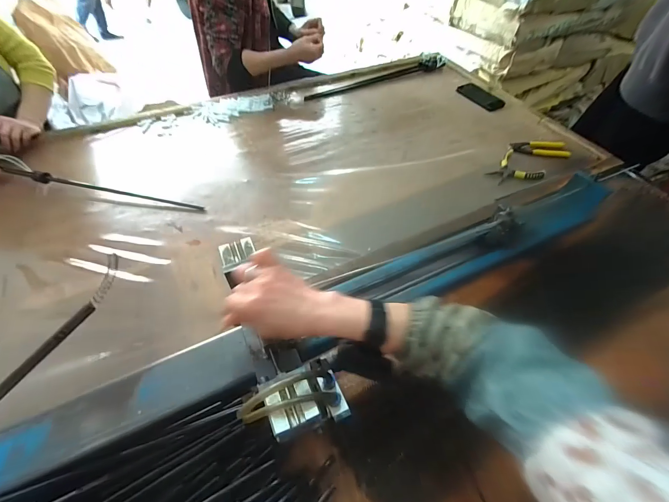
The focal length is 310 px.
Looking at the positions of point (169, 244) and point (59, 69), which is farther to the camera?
point (59, 69)

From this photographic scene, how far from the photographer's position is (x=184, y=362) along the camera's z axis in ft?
1.409

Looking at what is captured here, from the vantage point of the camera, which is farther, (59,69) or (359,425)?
(59,69)

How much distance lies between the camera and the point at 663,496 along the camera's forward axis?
0.171 meters

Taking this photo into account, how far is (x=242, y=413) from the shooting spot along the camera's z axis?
0.325 metres

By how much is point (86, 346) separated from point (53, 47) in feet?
6.808

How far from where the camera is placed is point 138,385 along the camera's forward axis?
0.407 m

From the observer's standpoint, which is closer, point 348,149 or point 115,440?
point 115,440

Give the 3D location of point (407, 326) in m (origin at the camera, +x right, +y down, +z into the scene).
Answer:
(0.081, 0.083, 0.339)

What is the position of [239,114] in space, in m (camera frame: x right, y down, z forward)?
(-0.297, -0.424, 0.953)

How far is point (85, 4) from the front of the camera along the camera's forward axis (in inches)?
66.30

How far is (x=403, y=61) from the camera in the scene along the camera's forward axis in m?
1.194

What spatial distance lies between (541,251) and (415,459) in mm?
460

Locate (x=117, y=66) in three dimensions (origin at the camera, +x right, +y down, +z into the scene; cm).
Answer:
(-132.0, -112.5, 186.0)

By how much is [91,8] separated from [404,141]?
2.021m

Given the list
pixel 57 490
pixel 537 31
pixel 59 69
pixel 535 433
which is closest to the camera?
pixel 535 433

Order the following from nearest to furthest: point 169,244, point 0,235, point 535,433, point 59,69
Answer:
point 535,433, point 169,244, point 0,235, point 59,69

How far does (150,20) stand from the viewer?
6.037 feet

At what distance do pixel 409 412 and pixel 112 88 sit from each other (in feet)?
7.765

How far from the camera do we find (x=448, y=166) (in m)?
0.872

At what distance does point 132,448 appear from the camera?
1.258 feet

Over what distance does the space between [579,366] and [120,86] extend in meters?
2.449

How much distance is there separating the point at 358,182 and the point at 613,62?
6.822 feet
